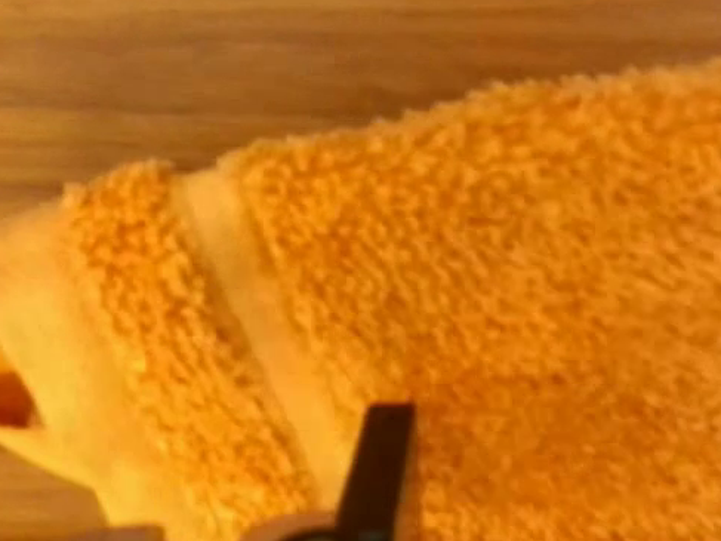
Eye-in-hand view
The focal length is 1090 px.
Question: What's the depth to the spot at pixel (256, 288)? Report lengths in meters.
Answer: I'd estimate 0.165 meters.

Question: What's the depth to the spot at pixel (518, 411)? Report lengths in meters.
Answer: I'd estimate 0.163 meters.

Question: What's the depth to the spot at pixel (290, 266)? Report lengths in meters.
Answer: I'd estimate 0.164 meters.

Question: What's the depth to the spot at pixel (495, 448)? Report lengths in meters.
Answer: I'd estimate 0.164 meters.

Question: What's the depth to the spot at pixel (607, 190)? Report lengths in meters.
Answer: I'd estimate 0.153 meters.

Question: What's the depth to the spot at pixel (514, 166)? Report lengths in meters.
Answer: I'd estimate 0.155 meters.

